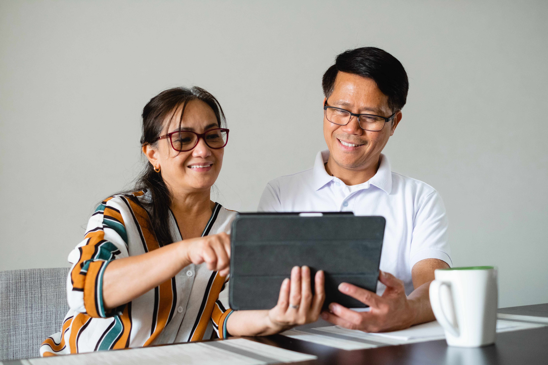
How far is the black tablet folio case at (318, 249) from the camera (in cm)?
85.9
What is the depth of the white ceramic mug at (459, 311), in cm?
82.5
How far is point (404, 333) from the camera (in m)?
0.992
